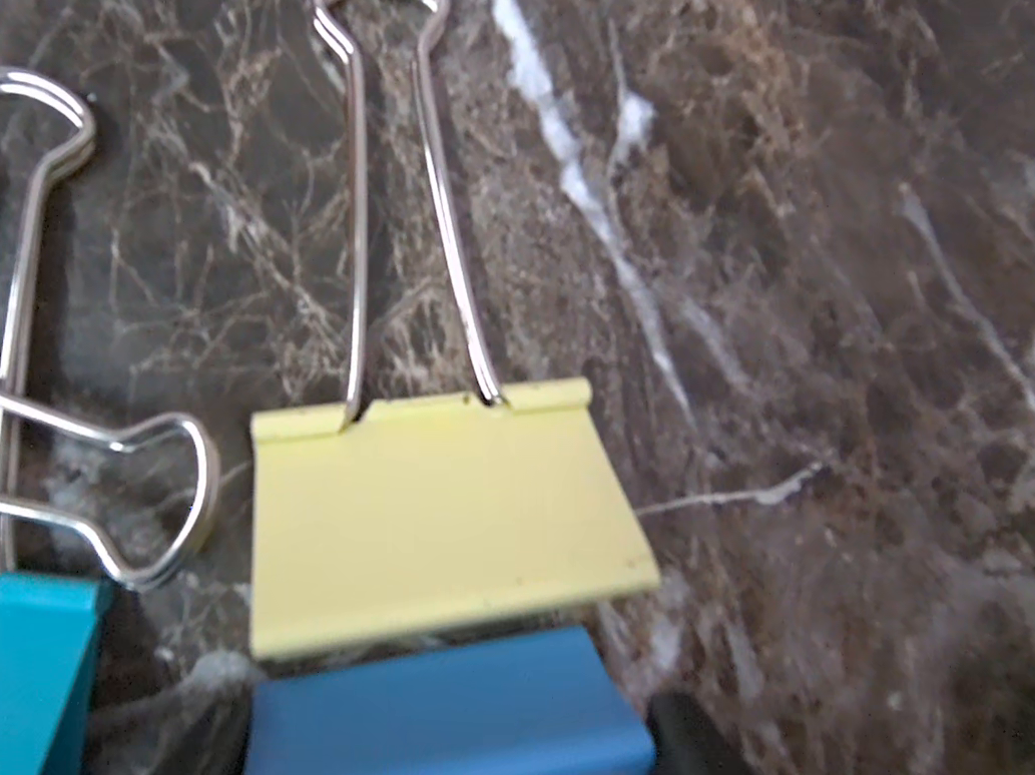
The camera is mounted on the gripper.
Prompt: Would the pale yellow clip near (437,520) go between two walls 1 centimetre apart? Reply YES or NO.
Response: NO.

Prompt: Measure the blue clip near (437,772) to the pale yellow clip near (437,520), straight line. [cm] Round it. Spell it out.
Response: Three centimetres.

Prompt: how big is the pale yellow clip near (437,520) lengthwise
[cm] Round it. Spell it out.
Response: Five centimetres.

